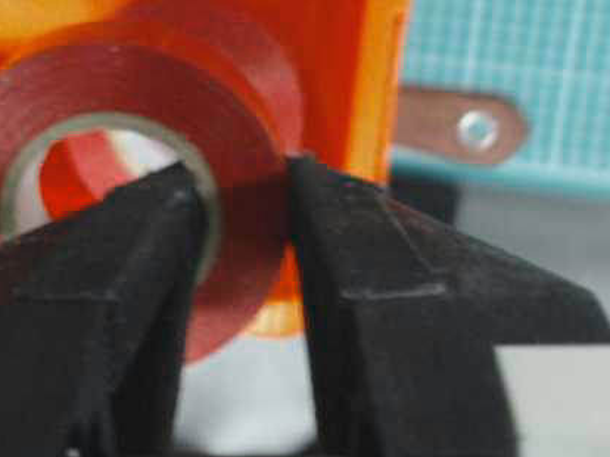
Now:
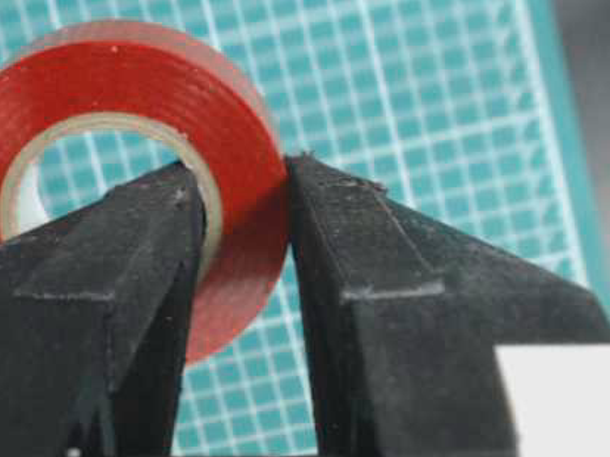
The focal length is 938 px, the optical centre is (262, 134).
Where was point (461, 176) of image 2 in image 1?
out of view
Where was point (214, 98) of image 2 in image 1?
moved
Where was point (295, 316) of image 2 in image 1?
out of view
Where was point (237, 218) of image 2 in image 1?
moved
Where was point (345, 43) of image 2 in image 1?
out of view
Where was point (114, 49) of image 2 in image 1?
moved
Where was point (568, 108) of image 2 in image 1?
out of view
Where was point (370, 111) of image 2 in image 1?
out of view
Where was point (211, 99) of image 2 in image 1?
moved
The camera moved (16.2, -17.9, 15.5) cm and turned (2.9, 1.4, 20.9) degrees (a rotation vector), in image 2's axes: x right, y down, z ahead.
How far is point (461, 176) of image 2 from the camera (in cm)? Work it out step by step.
In image 1: out of view, so can't triangulate
Estimated depth ≈ 32.4 cm
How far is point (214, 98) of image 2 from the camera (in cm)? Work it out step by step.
In image 1: it moved, so can't triangulate
Estimated depth ≈ 14.8 cm
